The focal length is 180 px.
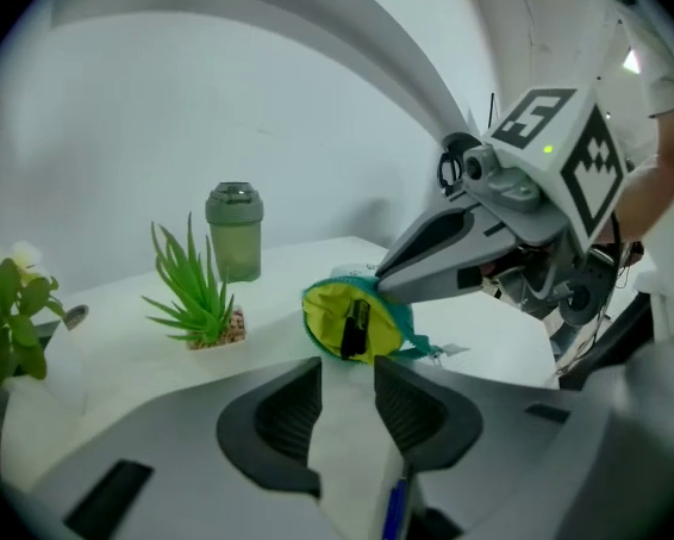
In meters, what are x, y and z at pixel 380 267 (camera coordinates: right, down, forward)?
(0.037, -0.002, 0.150)

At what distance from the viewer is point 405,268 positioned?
12.7 centimetres

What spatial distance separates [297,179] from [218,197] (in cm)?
32.5

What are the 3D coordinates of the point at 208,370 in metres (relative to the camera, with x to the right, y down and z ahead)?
(-0.126, 0.097, 0.143)

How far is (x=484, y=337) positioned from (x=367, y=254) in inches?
13.40

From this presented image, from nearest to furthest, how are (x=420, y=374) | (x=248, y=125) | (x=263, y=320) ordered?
(x=420, y=374)
(x=263, y=320)
(x=248, y=125)

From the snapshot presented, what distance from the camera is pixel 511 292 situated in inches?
4.13

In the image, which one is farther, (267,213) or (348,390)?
(267,213)

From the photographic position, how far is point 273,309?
0.24 m

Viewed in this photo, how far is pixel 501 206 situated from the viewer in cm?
8.4

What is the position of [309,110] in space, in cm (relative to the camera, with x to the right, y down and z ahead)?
(-8.5, -45.1, 40.9)

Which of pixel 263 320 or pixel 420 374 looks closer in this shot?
pixel 420 374

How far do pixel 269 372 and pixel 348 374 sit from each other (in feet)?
0.34

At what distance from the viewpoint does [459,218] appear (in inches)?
4.83

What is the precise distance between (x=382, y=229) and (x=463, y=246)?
2.712ft

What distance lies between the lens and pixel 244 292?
26.7cm

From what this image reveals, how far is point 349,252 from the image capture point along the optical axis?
0.49 metres

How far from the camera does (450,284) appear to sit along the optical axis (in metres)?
0.10

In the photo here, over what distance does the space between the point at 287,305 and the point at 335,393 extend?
142 millimetres

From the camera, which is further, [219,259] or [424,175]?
[424,175]

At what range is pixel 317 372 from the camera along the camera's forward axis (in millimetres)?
100

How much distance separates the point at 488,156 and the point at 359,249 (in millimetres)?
433

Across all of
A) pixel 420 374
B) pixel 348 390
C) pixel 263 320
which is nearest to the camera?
pixel 420 374
